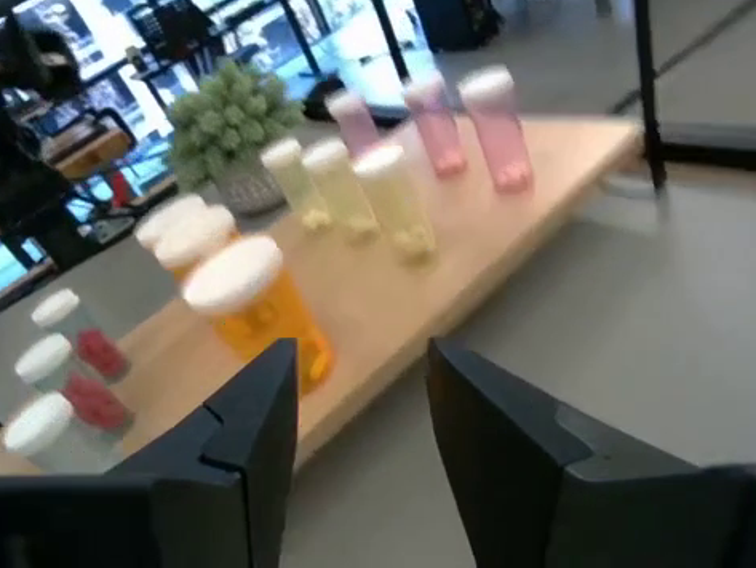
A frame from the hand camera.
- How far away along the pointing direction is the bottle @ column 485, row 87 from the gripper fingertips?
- 0.186m more.
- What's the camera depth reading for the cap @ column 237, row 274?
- 0.213m.
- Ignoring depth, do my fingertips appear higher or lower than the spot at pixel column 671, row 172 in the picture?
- In the picture, the fingertips appear lower than the spot at pixel column 671, row 172.
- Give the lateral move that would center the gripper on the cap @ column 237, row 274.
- My estimate is 0.047m to the left.
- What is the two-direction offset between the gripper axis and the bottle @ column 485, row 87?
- You'd move 0.070m to the right and 0.055m up.
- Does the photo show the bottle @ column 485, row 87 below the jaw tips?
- No.
